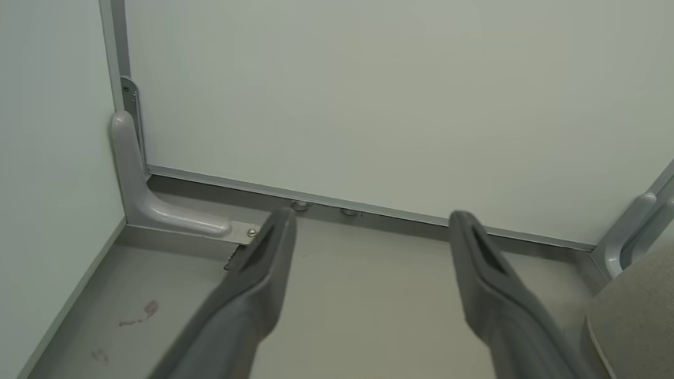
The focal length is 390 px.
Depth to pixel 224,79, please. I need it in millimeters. ~599 mm
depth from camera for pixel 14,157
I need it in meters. ~0.343 m
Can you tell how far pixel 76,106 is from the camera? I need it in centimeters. ~42.0 cm
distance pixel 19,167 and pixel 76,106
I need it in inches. ~3.9 in
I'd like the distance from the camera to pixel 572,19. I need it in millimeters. ~531 mm
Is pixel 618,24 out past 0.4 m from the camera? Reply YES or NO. YES
